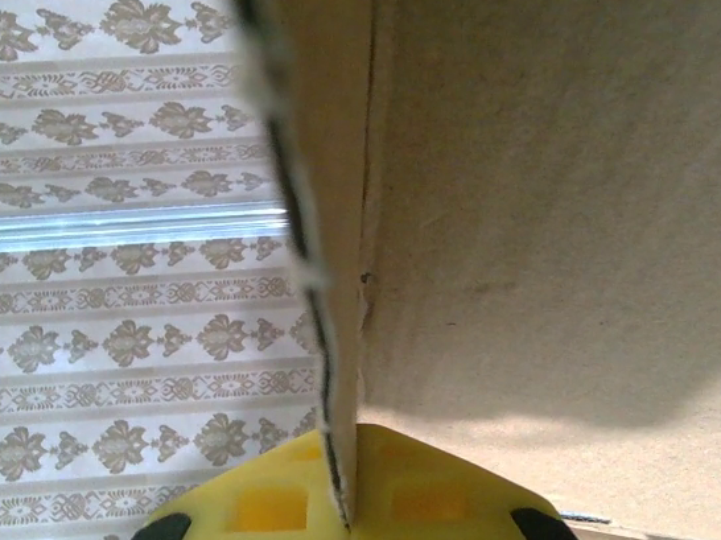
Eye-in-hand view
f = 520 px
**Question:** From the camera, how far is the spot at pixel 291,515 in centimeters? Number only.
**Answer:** 7.5

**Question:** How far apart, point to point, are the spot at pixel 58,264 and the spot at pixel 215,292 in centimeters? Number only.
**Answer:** 24.9

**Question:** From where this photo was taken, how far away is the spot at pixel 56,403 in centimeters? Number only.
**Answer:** 70.2

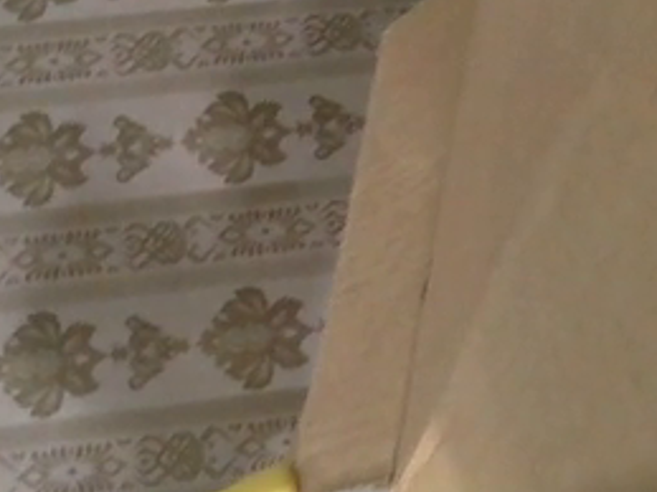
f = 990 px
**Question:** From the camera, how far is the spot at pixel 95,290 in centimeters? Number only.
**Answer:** 67.3

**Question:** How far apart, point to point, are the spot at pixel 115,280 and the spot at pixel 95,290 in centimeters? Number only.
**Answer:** 1.4

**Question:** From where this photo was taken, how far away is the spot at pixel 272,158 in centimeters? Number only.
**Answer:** 69.3

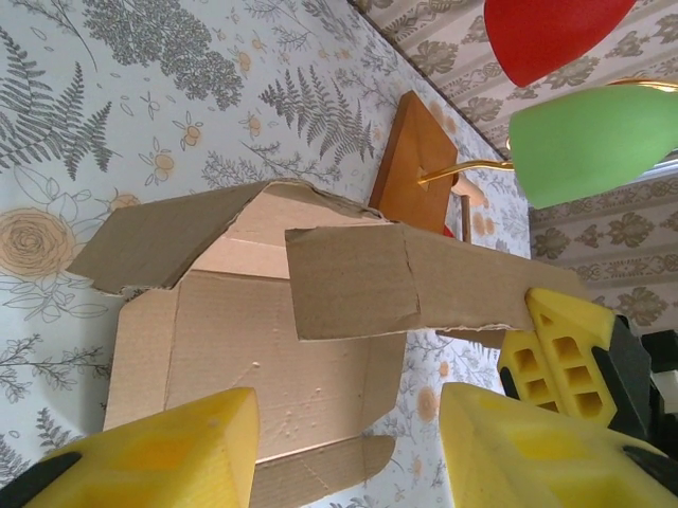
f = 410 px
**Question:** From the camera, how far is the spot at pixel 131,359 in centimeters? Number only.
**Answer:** 24.0

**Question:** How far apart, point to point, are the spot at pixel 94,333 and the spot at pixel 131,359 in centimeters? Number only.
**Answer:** 2.9

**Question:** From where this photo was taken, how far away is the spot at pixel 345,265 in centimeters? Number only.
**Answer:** 12.8

